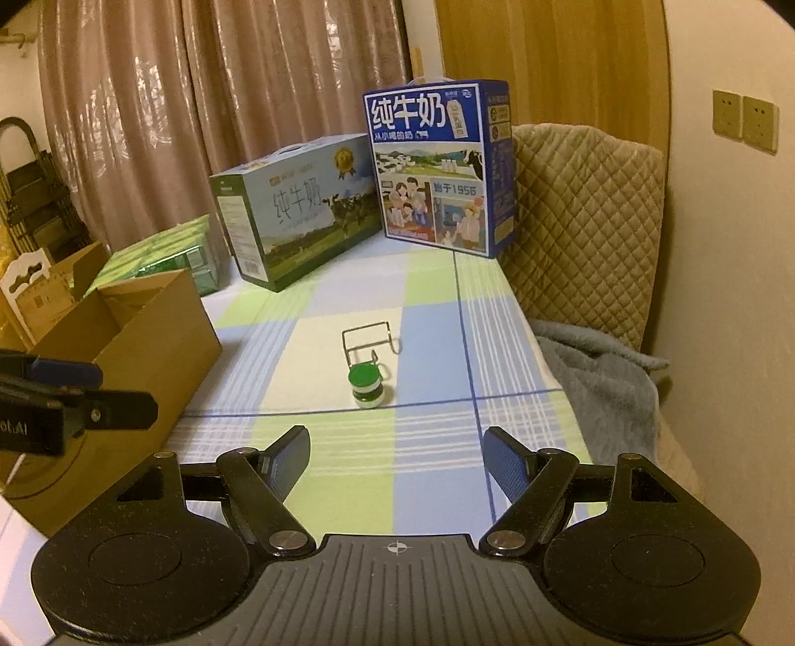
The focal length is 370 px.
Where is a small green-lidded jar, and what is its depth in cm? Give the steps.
Location: (365, 382)
Edge pixels: (361, 362), (371, 407)
Span in pixels = √((371 - 361)² + (407 - 362)²) = 46 px
True span ≈ 4.4 cm
Distance from the camera = focal length · true span / span in pixels = 370 · 4.4 / 46 = 35.4 cm
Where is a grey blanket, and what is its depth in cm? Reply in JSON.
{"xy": [605, 382], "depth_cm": 61.2}
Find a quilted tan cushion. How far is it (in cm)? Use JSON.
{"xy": [581, 263], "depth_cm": 67.0}
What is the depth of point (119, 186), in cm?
131.0
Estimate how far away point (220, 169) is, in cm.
126.7
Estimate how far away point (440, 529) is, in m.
0.248
